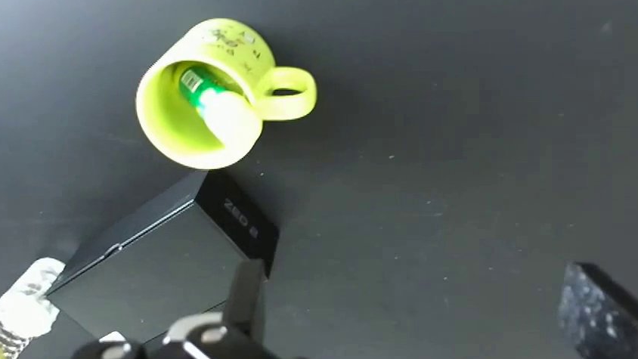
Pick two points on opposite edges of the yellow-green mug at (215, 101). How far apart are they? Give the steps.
Actual size ~ 11.6 cm
Edges: (161, 152), (270, 51)
Size in pixels = sqrt((270 - 161)**2 + (152 - 51)**2) = 149 px
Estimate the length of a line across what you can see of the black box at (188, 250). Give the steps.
Actual size ~ 20.7 cm
Edges: (77, 322), (256, 207)
Size in pixels = sqrt((256 - 77)**2 + (322 - 207)**2) = 213 px
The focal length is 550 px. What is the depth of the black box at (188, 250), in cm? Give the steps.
Depth = focal length * actual size / size in pixels = 550 * 20.7 / 213 = 53.5 cm
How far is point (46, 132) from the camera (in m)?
0.514
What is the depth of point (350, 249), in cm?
56.0
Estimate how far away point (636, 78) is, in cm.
44.0
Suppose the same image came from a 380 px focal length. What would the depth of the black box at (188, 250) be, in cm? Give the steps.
Depth = focal length * actual size / size in pixels = 380 * 20.7 / 213 = 36.9 cm
